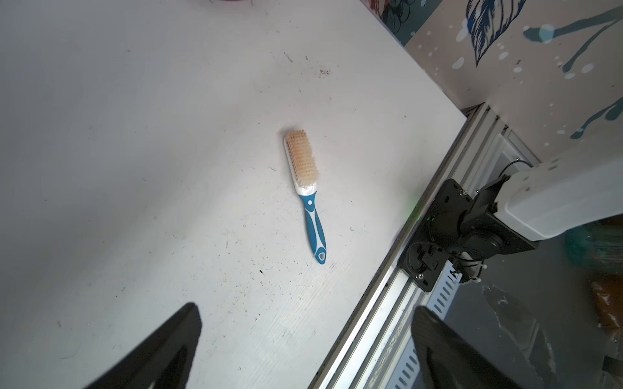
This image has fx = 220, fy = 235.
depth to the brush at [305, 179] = 31.7 centimeters
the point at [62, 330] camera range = 24.2 centimeters
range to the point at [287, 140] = 33.6 centimeters
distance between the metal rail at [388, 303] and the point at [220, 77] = 43.0 centimeters
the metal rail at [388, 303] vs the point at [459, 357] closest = The point at [459, 357]
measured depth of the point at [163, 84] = 31.7 centimeters
